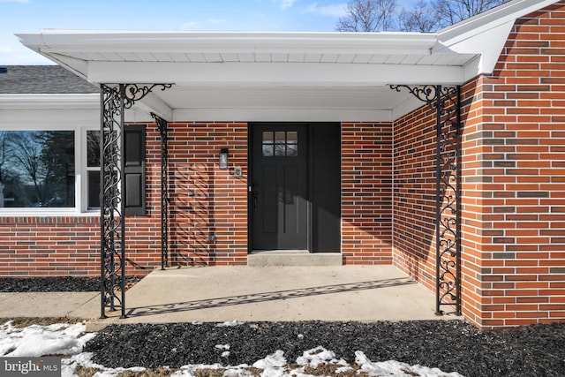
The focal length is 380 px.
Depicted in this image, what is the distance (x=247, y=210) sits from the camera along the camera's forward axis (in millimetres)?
6168

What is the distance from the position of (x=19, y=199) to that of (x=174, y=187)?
2547mm

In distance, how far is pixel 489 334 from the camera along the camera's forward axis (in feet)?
11.5

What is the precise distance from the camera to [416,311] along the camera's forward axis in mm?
4043

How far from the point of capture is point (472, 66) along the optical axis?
363cm

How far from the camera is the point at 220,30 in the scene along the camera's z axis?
11.2ft

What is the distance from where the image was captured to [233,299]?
443 cm

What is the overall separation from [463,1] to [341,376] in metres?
15.6

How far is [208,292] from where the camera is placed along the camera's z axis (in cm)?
471

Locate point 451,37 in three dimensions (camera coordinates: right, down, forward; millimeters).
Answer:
(1552, -1386, 3471)

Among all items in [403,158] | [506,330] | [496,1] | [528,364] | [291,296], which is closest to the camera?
[528,364]

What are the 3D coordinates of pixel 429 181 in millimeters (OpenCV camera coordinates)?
(1873, -90, 4816)

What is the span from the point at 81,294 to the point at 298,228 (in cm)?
332

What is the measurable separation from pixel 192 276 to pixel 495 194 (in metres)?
3.99

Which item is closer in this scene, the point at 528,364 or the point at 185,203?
the point at 528,364

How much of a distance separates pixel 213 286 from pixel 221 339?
5.16 feet

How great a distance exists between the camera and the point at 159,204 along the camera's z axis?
6.05 m

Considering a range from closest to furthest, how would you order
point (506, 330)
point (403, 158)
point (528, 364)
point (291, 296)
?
point (528, 364) < point (506, 330) < point (291, 296) < point (403, 158)

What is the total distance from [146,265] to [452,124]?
4.86 metres

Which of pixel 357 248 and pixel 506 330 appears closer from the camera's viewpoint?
pixel 506 330

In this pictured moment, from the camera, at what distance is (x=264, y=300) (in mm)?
4391

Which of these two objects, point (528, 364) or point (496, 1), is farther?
point (496, 1)

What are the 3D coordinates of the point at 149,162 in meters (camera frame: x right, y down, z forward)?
(-2.13, -0.42, 6.05)
